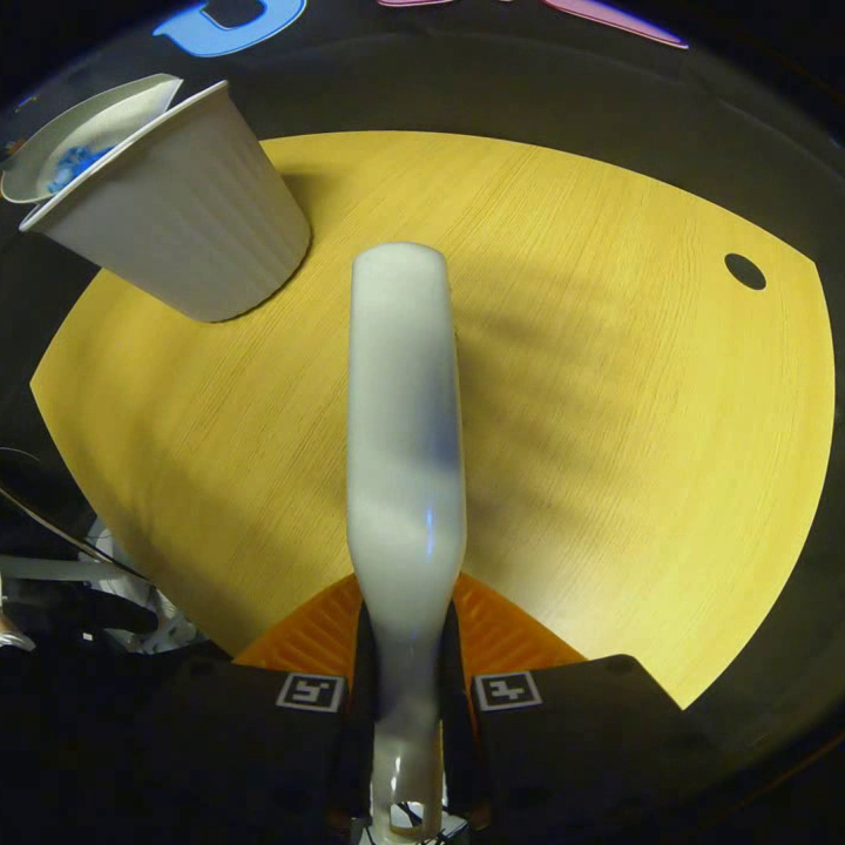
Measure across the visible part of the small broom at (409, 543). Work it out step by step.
Actual size ≈ 3.0 cm
Edge pixels: (347, 543), (465, 543)
Size in pixels = 465 − 347 = 118 px
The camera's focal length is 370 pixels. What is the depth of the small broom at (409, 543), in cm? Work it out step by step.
Distance = focal length × actual size ÷ size in pixels = 370 × 3.0 ÷ 118 = 9.4 cm
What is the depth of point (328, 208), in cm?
25.4
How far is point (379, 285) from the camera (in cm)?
9.9
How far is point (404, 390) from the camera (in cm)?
9.4
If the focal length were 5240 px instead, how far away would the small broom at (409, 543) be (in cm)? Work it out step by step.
Distance = focal length × actual size ÷ size in pixels = 5240 × 3.0 ÷ 118 = 133.2 cm
